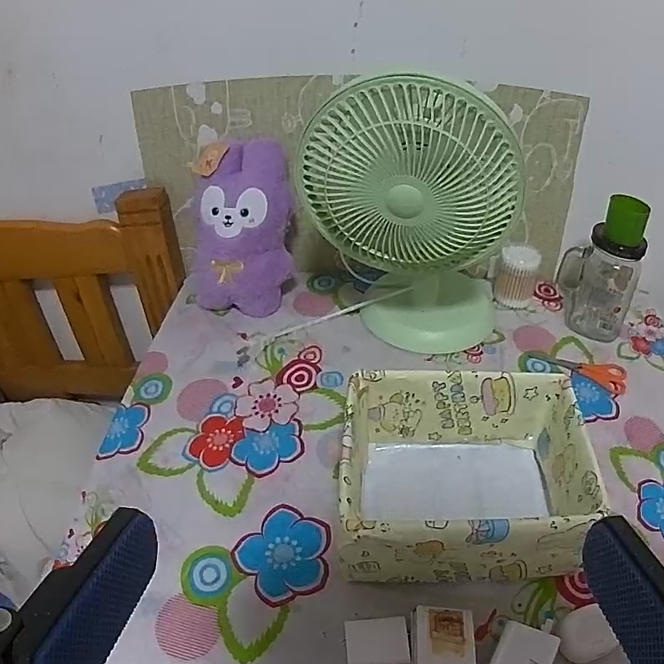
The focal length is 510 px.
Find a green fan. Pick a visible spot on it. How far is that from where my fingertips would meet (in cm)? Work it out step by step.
Where the fingertips would meet: at (366, 499), depth ~ 13.1 cm
Green fan: at (409, 167), depth ~ 41.7 cm
Forward = object depth - fingertip depth = 41.7 - 13.1 = 28.6 cm
Right of the fingertips ~ 3.7 cm
Down from the fingertips ~ -20.5 cm
Total distance = sqrt(forward**2 + right**2 + down**2) = sqrt(28.6**2 + 3.7**2 + (-20.5)**2) = 35.4 cm
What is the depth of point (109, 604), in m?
0.083
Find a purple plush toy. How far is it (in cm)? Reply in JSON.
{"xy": [242, 266], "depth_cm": 61.8}
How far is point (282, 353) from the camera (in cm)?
60.9
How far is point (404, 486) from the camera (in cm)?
46.0
